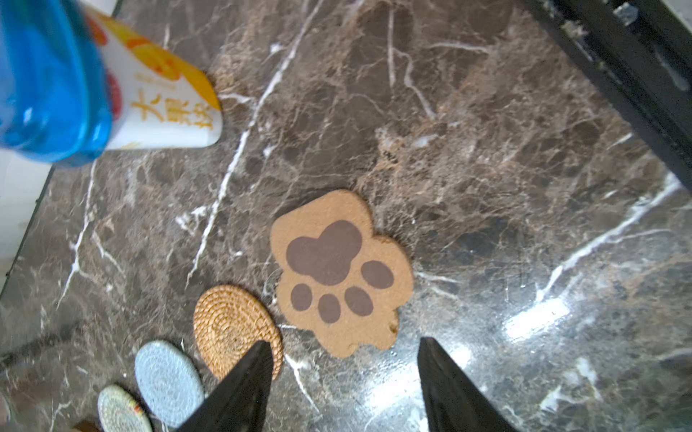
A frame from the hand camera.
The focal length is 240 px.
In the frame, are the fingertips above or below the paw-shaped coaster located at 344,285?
below
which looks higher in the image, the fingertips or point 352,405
the fingertips
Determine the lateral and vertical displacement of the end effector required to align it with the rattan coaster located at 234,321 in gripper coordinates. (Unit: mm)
109 mm left, 105 mm down
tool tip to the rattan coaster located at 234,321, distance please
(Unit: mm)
184 mm
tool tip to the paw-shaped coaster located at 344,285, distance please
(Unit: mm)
96 mm
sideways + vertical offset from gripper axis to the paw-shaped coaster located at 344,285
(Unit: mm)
1 mm left, 44 mm down
